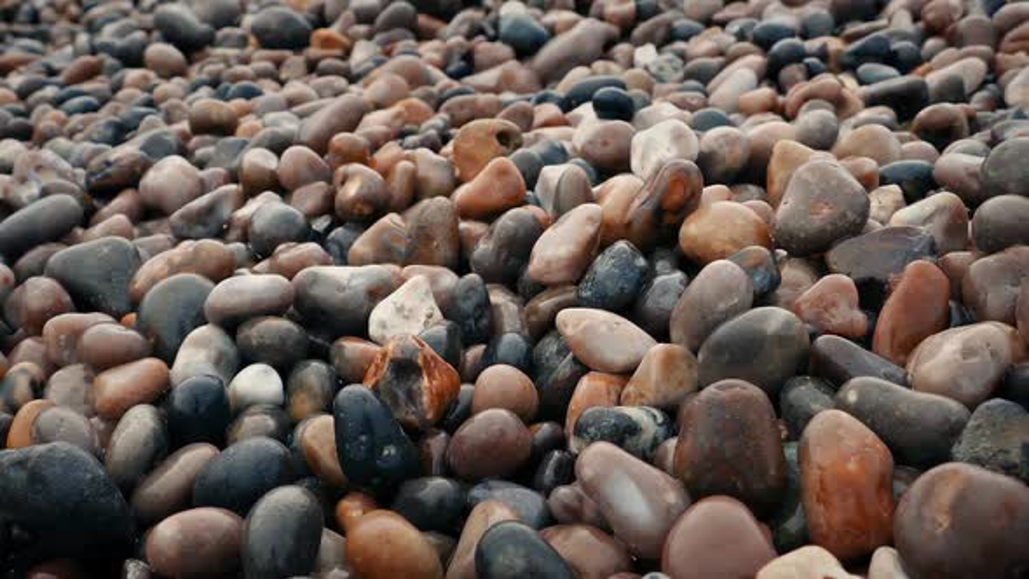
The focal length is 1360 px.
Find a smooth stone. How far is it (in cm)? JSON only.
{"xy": [846, 485], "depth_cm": 45.8}
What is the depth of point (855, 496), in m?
0.456
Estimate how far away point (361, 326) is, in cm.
60.5
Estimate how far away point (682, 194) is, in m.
0.594
